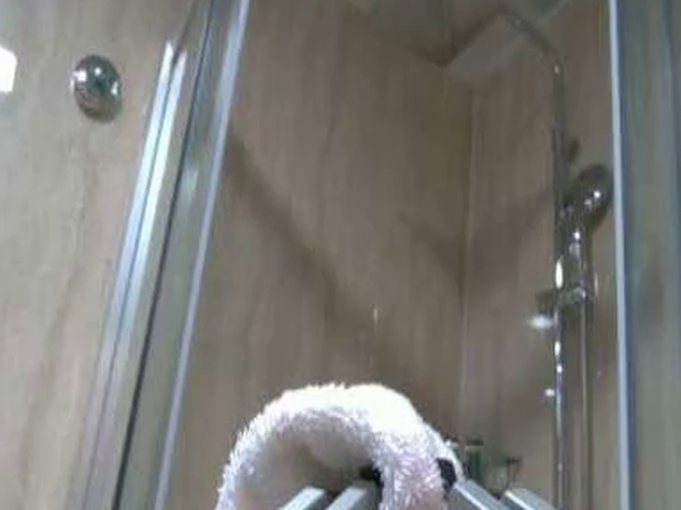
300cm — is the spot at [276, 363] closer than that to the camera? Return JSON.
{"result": true}

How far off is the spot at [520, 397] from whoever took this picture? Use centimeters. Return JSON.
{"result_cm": 138.4}

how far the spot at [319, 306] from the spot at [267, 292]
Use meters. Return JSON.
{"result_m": 0.136}

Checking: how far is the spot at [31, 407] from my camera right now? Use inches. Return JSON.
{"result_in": 41.9}

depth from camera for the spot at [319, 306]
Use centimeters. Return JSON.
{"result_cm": 141.0}

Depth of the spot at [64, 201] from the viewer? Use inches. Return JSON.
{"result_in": 46.2}

